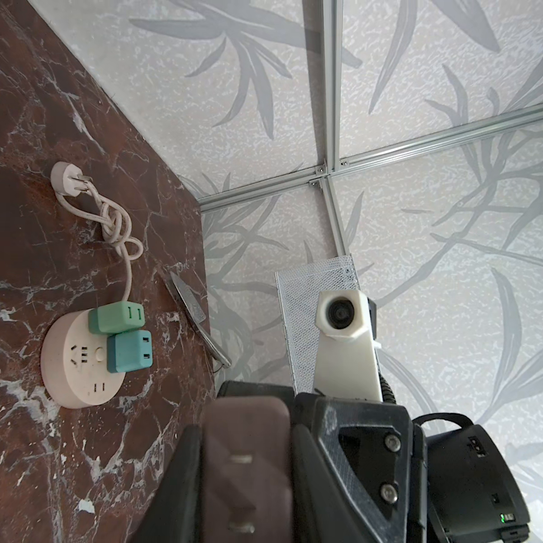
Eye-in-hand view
to get centred horizontally in the frame, the round beige power strip needs to go right.
camera-frame move from the round beige power strip seen at (80,381) to the plug seen at (128,347): 3 centimeters right, 2 centimeters up and 4 centimeters forward
